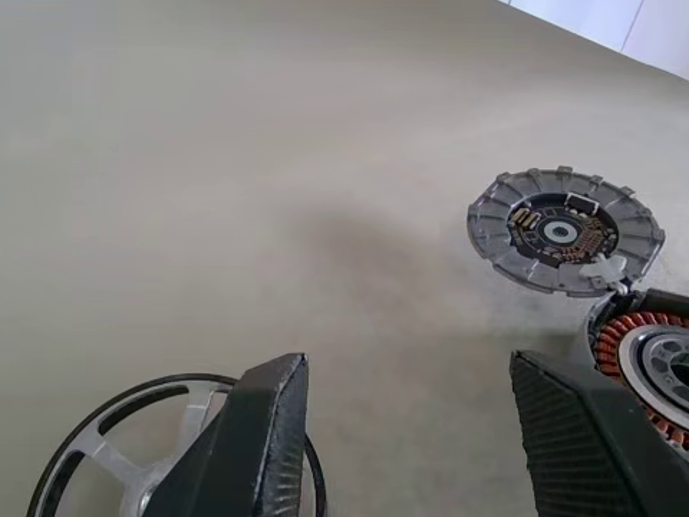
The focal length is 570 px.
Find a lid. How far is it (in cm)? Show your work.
Pixel: (559, 230)
Endpoints: (473, 203), (654, 260)
Size in the image = sqrt((654 - 473)^2 + (260 - 203)^2) = 190 px
Actual size: about 8.7 cm
Distance from the camera = focal length * actual size / size in the image = 570 * 8.7 / 190 = 26.1 cm
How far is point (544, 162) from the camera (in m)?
0.375
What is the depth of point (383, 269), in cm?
27.7
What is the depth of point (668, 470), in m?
0.066
